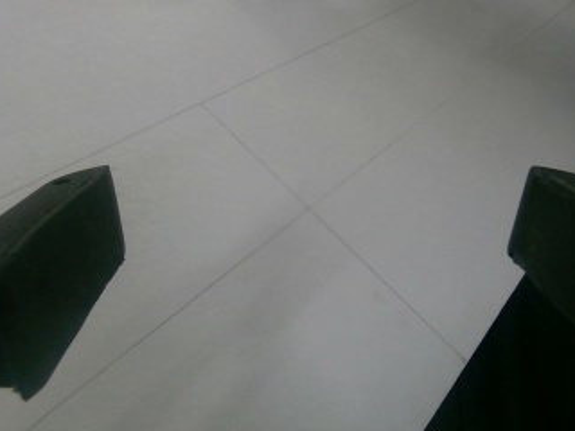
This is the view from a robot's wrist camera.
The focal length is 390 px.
- Straight-line distance, pixel (509, 35) to pixel (239, 187)? I need it in cm.
- Roughly 31.8 centimetres.
- Range to pixel (87, 47)? I need it in cm.
- Roughly 23.8 centimetres.
- Report the point-to-point distance between pixel (302, 237) and pixel (87, 47). I need it in cm.
- Roughly 17.7 centimetres.
- What's the camera depth reading for pixel (331, 410)? I need it in cm.
- Roughly 16.2 centimetres.
- Range to pixel (360, 212)? I need it in cm.
- Roughly 21.8 centimetres.
- Compare pixel (239, 187) with pixel (509, 35): which one is closer to the camera?
- Pixel (239, 187).
- From pixel (360, 212), how far is pixel (365, 336)? I need it in cm.
- Roughly 6.9 centimetres.
- Depth of pixel (302, 237) from the viewer? I need it in cm.
- Roughly 20.2 centimetres.
